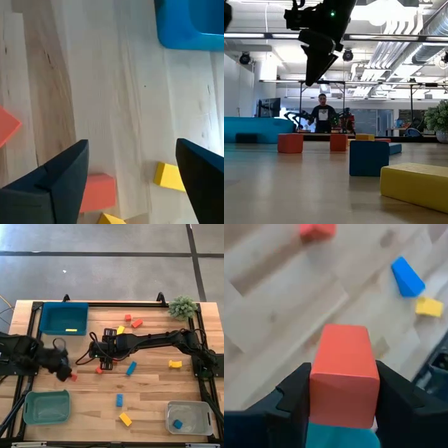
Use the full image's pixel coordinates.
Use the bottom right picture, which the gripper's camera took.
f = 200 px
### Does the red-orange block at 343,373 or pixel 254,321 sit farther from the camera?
Pixel 254,321.

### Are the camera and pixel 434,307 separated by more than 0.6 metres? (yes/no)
No.

